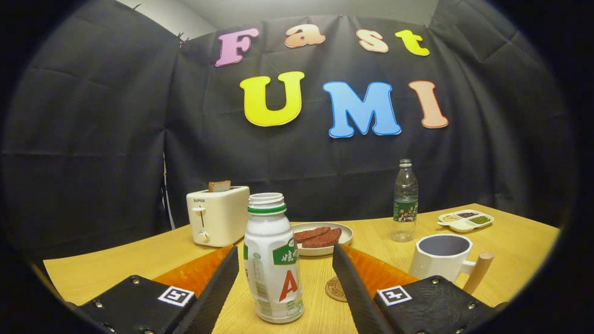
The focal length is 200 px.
> Who's farther from the camera here, the plate @ (315, 252) or the surface at (349, 163)?
The surface at (349, 163).
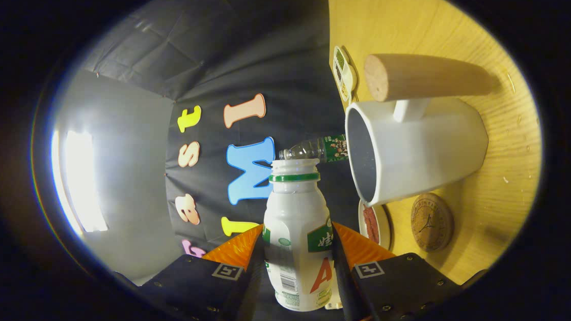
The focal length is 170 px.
> Who's farther from the camera here, the surface at (174, 239) or the small white bottle @ (296, 233)?
The surface at (174, 239).
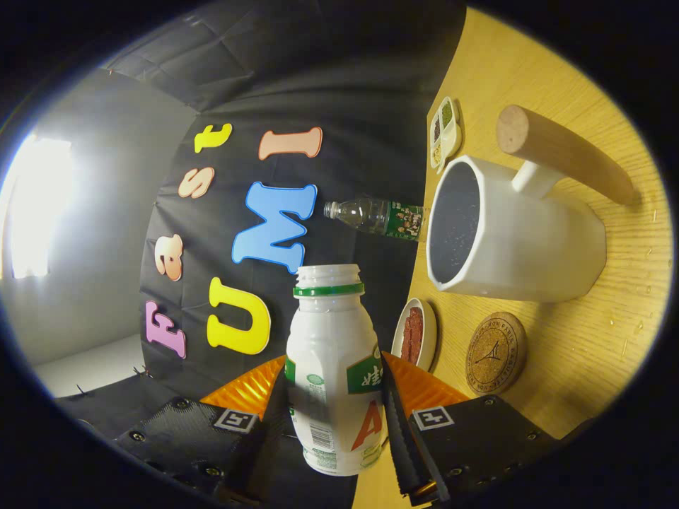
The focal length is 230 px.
> Who's farther from the camera here, the surface at (203, 375) or the surface at (341, 330)?
The surface at (203, 375).
